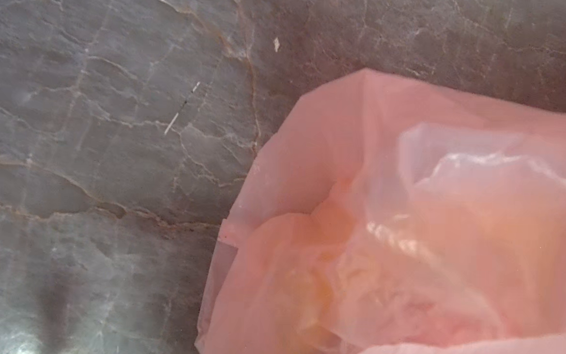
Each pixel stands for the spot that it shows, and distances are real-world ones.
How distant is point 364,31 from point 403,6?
27 millimetres

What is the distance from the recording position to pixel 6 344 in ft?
0.34

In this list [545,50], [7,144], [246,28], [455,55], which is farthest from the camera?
[545,50]

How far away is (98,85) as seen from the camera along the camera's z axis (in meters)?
0.13

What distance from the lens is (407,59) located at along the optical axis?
0.577ft

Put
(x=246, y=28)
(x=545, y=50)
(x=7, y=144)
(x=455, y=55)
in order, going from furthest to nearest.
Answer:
(x=545, y=50)
(x=455, y=55)
(x=246, y=28)
(x=7, y=144)

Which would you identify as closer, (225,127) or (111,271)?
(111,271)

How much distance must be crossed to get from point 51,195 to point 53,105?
3.2 centimetres

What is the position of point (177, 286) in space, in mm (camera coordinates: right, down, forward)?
(-43, 42, 126)

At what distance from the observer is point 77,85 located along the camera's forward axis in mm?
123

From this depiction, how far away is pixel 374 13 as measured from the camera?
173 millimetres

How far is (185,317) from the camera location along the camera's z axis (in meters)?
0.13

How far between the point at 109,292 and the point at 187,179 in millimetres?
51

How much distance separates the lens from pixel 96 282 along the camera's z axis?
0.382 feet

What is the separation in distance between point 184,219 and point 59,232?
0.05 meters

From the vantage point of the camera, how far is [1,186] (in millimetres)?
110

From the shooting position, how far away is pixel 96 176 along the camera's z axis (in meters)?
0.12

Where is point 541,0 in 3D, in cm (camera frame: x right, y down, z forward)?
(14.6, -9.2, 21.2)

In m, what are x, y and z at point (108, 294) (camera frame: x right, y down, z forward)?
(-0.068, 0.043, 0.117)

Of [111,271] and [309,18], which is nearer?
[111,271]

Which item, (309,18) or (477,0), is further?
(477,0)

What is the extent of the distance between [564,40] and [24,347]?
0.31 meters

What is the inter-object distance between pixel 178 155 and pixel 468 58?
0.16m
